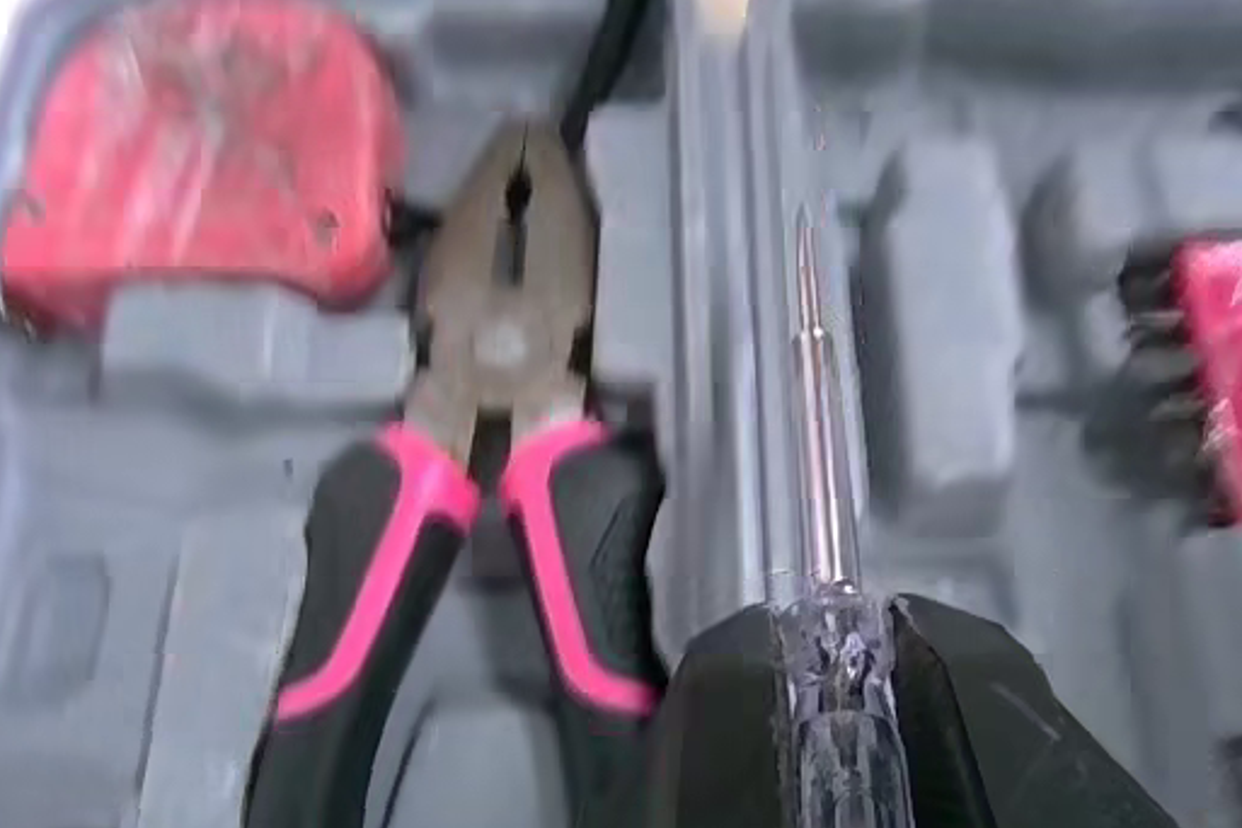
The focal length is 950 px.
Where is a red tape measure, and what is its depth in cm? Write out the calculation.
Location: (197, 124)
Opposite edges: (25, 167), (400, 139)
Apparent span = √((400 − 25)² + (167 − 139)²) = 376 px
Real span ≈ 6.0 cm
Distance = focal length × real span ÷ apparent span = 950 × 6.0 ÷ 376 = 15.2 cm
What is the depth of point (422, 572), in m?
0.13
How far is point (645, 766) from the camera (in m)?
0.07
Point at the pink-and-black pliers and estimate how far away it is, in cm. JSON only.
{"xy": [415, 509], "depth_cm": 12.8}
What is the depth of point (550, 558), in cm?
12.6
